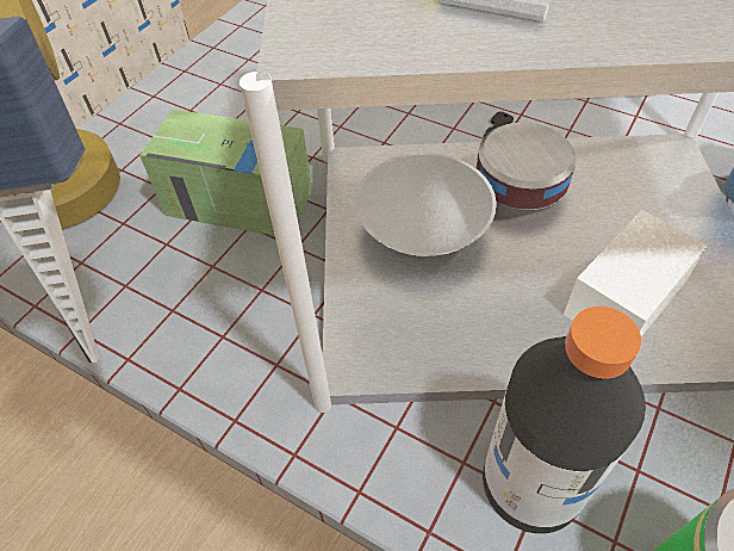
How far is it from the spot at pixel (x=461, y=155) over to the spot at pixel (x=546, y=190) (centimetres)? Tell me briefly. About 10.2 cm apart.
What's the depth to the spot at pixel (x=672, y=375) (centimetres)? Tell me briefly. That's 45.3 cm.
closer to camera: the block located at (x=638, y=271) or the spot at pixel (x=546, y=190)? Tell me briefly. It looks like the block located at (x=638, y=271) is nearer.
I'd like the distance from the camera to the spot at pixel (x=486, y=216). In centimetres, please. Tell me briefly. Maybe 52.5 cm.
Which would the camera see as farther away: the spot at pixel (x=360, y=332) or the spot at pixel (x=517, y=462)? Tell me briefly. The spot at pixel (x=360, y=332), by depth.
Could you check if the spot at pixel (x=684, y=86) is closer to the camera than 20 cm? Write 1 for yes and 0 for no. 0
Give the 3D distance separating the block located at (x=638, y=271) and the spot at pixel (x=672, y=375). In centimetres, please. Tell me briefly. Best guess: 7.9 cm.
